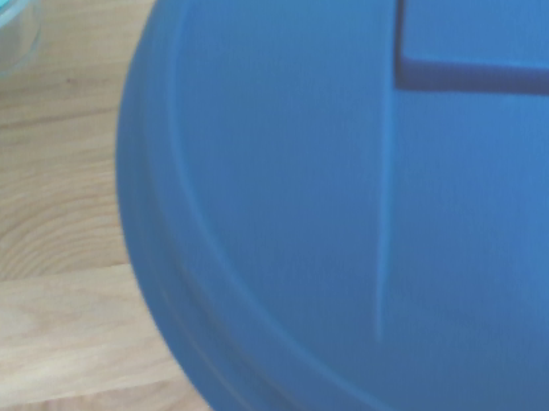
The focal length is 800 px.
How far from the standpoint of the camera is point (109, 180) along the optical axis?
1.190 ft

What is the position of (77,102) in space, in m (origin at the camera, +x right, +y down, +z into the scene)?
(-0.091, -0.048, 0.378)

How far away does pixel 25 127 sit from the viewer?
37.2 cm

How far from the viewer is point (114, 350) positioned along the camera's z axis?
33.0 centimetres

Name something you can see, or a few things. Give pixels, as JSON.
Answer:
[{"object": "blue lid", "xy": [449, 196]}]

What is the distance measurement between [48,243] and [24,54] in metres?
0.10

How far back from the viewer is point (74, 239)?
35.0cm

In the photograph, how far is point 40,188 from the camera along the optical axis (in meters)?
0.36

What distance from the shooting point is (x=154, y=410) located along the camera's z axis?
1.050 ft

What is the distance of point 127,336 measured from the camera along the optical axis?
0.33m

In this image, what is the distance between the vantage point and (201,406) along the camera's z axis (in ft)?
1.05

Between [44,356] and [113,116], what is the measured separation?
11.3 centimetres

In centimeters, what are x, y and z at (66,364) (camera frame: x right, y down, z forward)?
(-8.2, 6.3, 32.8)

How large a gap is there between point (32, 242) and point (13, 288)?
21mm
